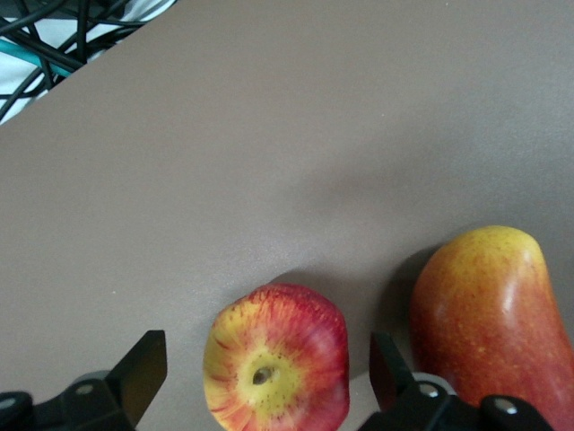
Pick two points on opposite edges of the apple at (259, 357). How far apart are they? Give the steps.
True size ≈ 6.1 cm
Opposite edges: (204, 357), (348, 357)
Size in the image = 348 − 204 = 144 px
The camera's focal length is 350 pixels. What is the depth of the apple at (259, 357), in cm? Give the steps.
Depth = focal length × true size ÷ size in the image = 350 × 6.1 ÷ 144 = 14.8 cm
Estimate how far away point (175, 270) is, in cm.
21.8
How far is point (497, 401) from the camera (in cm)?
9.7
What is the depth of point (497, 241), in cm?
15.1
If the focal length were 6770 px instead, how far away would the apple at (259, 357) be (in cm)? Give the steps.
Depth = focal length × true size ÷ size in the image = 6770 × 6.1 ÷ 144 = 286.8 cm
